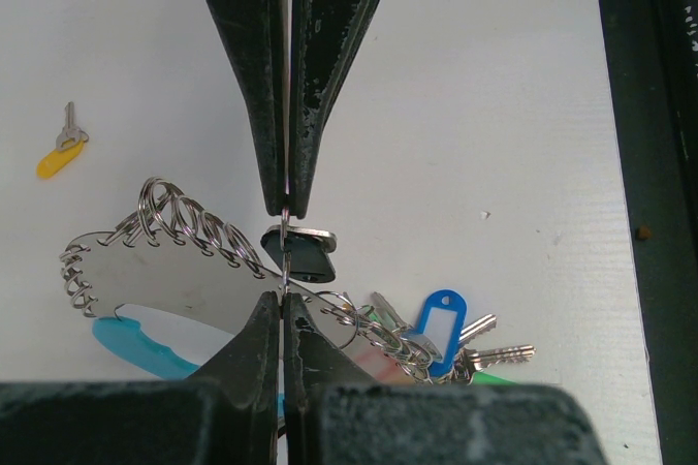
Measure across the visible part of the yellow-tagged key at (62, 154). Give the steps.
Physical size ≈ 4.7 cm
Opposite edges: (37, 175), (80, 141)
Size in the image = √((80 - 37)² + (175 - 141)²) = 55 px
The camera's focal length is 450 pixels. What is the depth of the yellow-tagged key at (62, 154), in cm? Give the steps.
Depth = focal length · physical size / size in the image = 450 · 4.7 / 55 = 38.5 cm
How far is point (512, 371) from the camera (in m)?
0.227
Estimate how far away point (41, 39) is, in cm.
43.1
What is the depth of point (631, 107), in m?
0.259
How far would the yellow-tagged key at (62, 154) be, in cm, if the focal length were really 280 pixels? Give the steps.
Depth = focal length · physical size / size in the image = 280 · 4.7 / 55 = 23.9 cm
